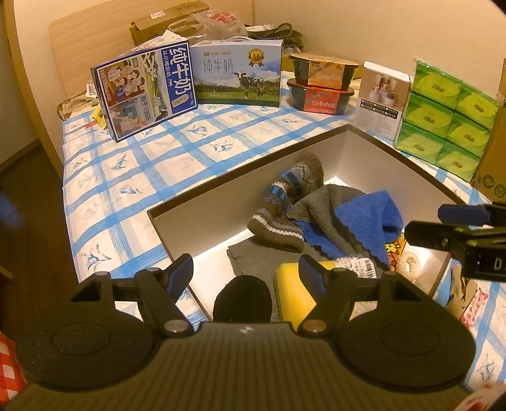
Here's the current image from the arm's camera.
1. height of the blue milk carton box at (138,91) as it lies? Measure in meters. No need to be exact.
approx. 0.21 meters
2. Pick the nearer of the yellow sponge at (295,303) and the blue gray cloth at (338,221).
the yellow sponge
